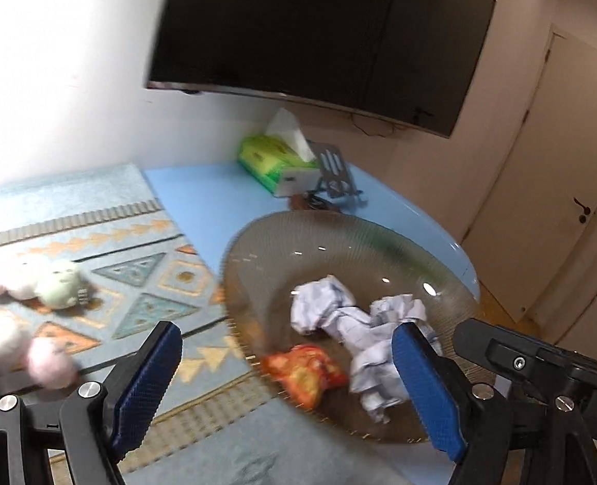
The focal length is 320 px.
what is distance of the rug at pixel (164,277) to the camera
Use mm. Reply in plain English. Roughly 301 millimetres.
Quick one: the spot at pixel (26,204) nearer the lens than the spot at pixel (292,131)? yes
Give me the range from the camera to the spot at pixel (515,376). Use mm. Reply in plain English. Estimated at 97 millimetres.
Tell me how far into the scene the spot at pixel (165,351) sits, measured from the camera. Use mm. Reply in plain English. Roughly 95 millimetres.
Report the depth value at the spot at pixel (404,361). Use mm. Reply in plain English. Around 104 millimetres.
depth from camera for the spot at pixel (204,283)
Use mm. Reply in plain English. It's about 314 millimetres away.
